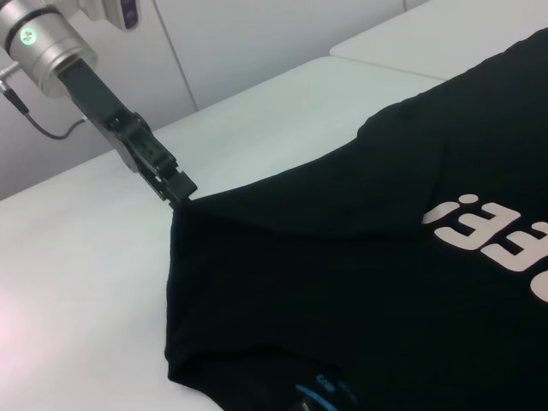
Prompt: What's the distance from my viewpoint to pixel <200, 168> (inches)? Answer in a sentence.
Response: The distance from the camera to pixel <200, 168> is 23.4 inches.

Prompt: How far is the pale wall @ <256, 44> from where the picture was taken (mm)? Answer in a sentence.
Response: Along the camera's viewing axis, the pale wall @ <256, 44> is 827 millimetres out.

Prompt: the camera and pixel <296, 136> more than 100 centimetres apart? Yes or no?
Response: no

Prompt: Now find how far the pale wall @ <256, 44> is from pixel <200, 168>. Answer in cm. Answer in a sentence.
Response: Pixel <200, 168> and the pale wall @ <256, 44> are 32.1 centimetres apart.

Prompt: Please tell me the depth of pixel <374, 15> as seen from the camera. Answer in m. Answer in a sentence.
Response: Looking through the camera, pixel <374, 15> is about 0.881 metres away.

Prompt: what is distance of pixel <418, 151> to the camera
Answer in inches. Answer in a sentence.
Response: Pixel <418, 151> has a depth from the camera of 18.7 inches.

